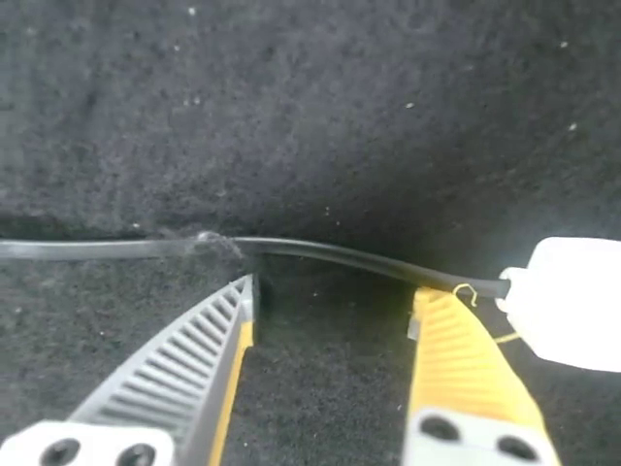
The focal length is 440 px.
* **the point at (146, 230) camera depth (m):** 0.110
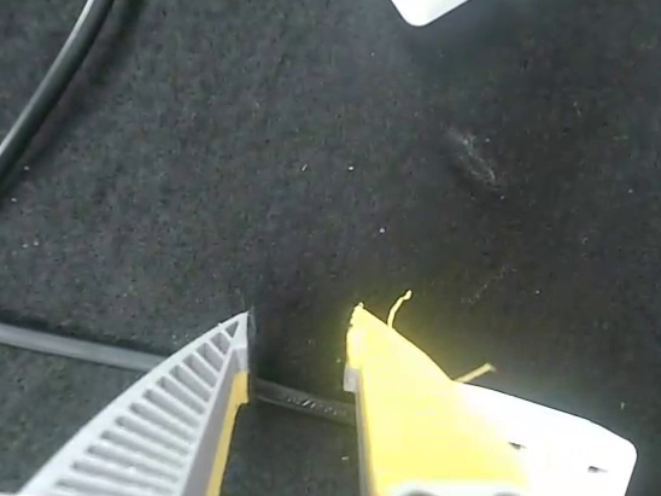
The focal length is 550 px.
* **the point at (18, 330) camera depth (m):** 0.123
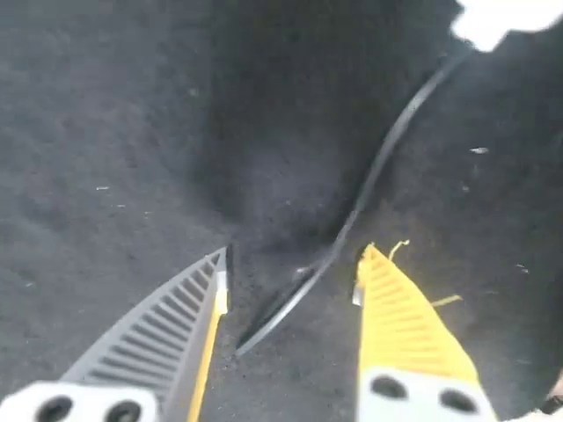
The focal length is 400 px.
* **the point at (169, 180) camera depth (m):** 0.136
